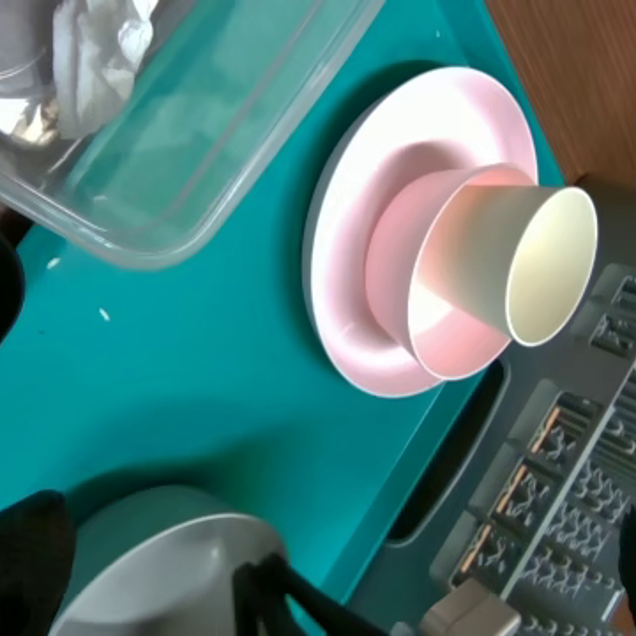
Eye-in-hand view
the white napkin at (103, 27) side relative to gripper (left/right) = Left
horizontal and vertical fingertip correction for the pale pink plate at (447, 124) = Right by 5.3 cm; up by 3.0 cm
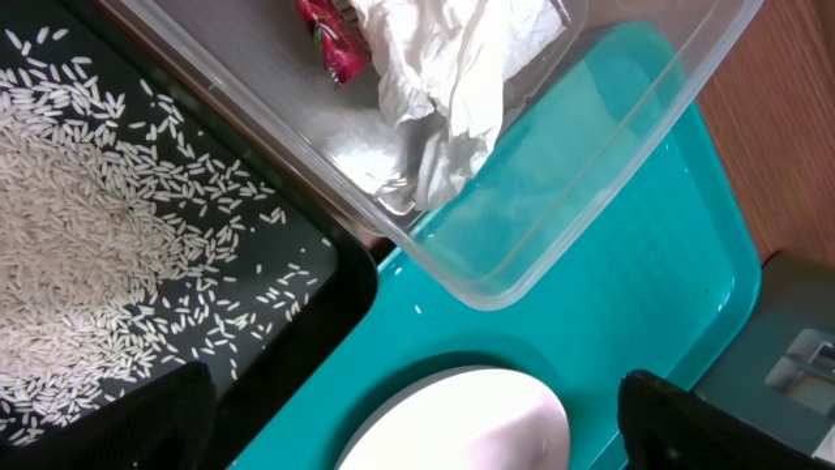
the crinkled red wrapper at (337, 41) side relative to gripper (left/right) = Left
